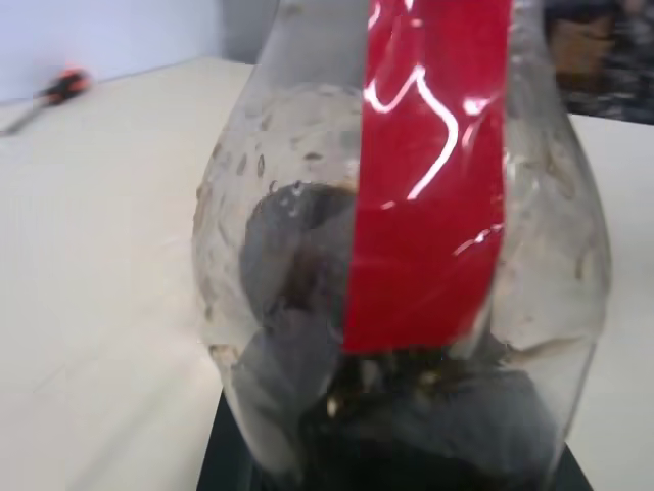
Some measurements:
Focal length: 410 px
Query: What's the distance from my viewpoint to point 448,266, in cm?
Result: It's 9 cm away.
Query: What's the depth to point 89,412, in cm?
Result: About 16 cm.
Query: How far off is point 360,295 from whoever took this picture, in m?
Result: Roughly 0.09 m from the viewpoint.
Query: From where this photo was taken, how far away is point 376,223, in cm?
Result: 9 cm from the camera.
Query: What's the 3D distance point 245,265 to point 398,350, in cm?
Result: It comes to 7 cm.
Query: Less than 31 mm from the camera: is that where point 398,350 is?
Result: no
